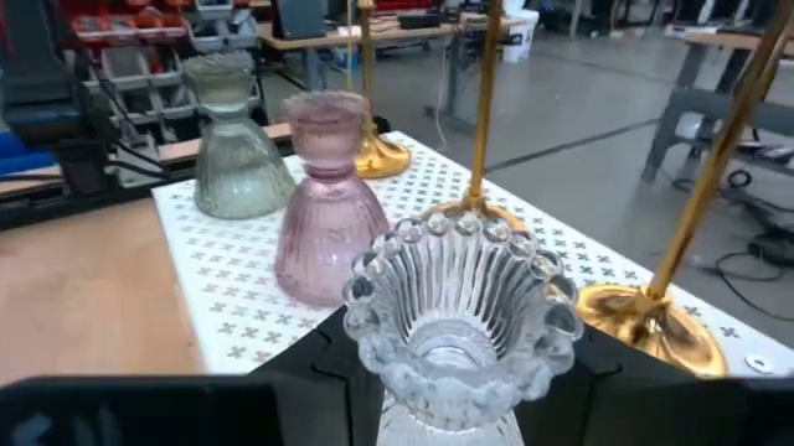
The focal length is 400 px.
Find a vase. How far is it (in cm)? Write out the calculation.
Position in the image: (335, 218)
Opposite edges: (327, 305), (340, 92)
Size in pixels = sqrt((340 - 327)^2 + (305 - 92)^2) = 213 px
True size ≈ 10.2 cm
Depth = focal length * true size / size in pixels = 400 * 10.2 / 213 = 19.2 cm
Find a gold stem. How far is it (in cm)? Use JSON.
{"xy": [762, 68], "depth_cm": 11.2}
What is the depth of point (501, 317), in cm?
9.0
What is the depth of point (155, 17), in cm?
180.6
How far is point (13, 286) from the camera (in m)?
0.41
